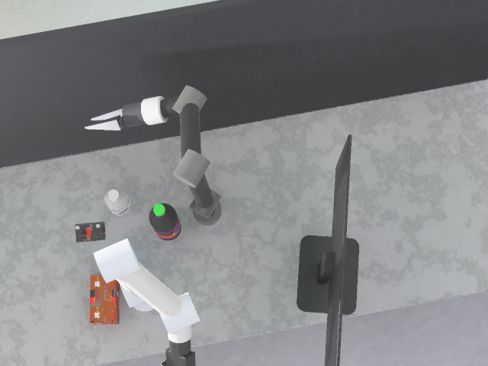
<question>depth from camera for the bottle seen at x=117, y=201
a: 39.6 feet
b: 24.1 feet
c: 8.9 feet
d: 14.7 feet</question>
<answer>c</answer>
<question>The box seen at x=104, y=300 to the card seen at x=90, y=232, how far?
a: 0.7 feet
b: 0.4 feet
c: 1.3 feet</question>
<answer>a</answer>
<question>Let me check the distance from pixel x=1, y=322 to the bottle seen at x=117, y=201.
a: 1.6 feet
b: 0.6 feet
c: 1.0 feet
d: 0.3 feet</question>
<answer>a</answer>
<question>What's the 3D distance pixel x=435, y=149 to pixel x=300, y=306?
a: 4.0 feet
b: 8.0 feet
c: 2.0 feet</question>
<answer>c</answer>
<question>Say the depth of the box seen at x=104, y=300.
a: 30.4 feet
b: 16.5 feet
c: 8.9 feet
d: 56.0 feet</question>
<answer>c</answer>
